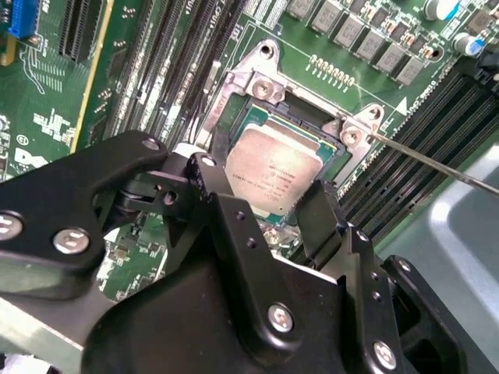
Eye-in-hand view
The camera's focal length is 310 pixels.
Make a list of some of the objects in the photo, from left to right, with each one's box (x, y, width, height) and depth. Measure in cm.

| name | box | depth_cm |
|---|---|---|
| green motherboard | [0, 0, 499, 300] | 12.9 |
| blue connector | [8, 0, 31, 38] | 10.9 |
| black memory slot | [104, 0, 50, 139] | 13.8 |
| black memory slot | [126, 1, 57, 128] | 11.5 |
| black memory slot | [146, 0, 56, 133] | 13.7 |
| black memory slot | [150, 0, 68, 137] | 11.9 |
| black memory slot | [172, 1, 74, 142] | 11.5 |
| metal CPU socket | [225, 107, 111, 111] | 14.4 |
| black memory slot | [341, 59, 158, 184] | 13.6 |
| cylindrical capacitor | [452, 33, 33, 24] | 11.7 |

